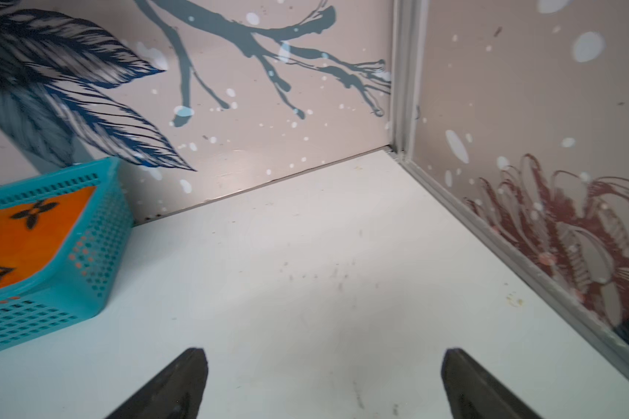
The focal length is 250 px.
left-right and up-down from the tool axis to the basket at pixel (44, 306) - left: 32.1 cm / down: 12.4 cm
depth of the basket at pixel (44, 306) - 28.6 cm
